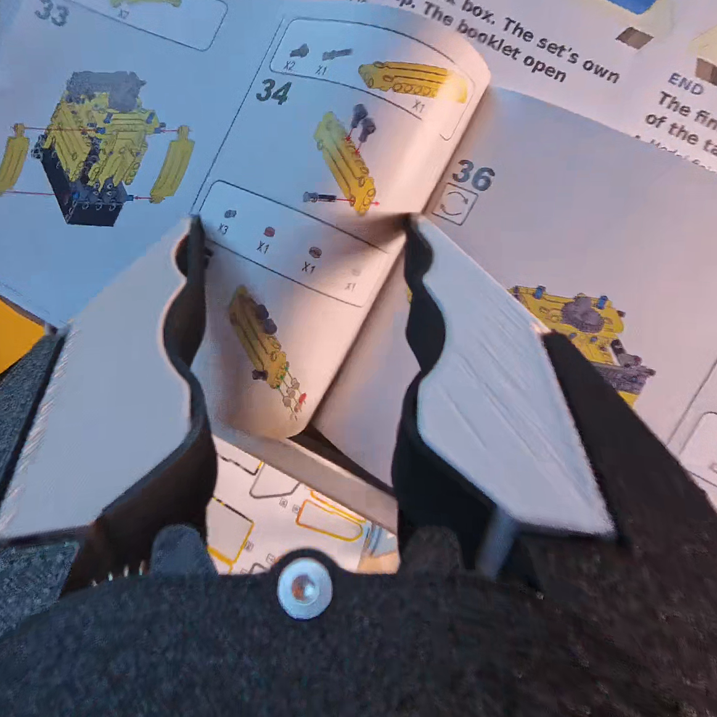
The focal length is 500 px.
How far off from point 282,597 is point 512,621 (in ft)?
0.075

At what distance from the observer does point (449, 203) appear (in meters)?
0.154

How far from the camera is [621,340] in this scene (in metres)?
0.155

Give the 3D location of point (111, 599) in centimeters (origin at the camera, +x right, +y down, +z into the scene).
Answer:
(-2.6, 2.3, 5.4)

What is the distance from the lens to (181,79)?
0.139 metres

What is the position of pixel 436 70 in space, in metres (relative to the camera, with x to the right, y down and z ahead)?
(0.022, -0.085, 0.133)

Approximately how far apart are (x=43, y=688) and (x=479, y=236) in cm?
14.2

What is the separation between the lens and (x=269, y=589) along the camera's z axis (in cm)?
5.6

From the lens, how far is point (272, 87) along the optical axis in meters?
0.134

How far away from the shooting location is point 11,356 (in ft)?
1.027

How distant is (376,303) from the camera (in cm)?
16.2

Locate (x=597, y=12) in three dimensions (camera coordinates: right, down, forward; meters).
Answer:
(0.075, -0.111, 0.147)

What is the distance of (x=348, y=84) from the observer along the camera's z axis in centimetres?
13.0

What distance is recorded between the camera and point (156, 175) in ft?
0.464
